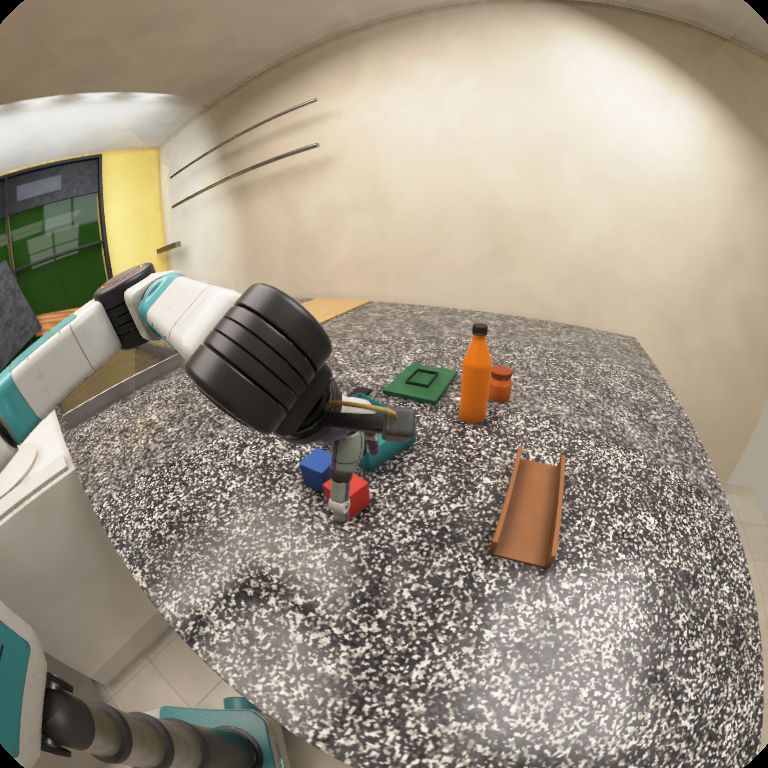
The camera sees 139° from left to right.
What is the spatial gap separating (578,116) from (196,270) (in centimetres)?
315.3

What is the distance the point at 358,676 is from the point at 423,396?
59.1 cm

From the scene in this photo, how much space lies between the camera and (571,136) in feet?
3.071

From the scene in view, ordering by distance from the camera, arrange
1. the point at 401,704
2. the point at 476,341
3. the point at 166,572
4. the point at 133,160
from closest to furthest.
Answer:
1. the point at 401,704
2. the point at 166,572
3. the point at 476,341
4. the point at 133,160

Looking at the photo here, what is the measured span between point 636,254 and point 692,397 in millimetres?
816

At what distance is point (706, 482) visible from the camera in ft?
1.262

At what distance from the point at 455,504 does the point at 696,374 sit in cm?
161.4

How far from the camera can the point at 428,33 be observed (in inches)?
35.79

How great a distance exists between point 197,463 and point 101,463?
11.92 inches

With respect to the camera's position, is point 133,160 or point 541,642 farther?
point 133,160

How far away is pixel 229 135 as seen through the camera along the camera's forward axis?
172.2 cm

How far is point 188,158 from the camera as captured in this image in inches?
78.92

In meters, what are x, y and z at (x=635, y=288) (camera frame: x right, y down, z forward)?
(1.166, -0.443, 1.101)

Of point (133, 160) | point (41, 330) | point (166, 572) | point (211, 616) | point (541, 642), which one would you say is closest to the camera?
point (541, 642)

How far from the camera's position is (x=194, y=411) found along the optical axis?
2.459 ft

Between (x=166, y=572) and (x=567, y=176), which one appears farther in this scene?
(x=567, y=176)

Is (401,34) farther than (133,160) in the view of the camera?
No

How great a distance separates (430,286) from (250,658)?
165.4 centimetres

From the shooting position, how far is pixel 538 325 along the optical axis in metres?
1.278

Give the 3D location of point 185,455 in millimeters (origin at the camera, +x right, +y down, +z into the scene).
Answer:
(-431, 155, 584)

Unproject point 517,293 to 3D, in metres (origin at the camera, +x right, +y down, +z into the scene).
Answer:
(0.652, -0.442, 1.413)

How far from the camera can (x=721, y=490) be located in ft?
1.158

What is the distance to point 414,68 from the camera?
105.9 cm
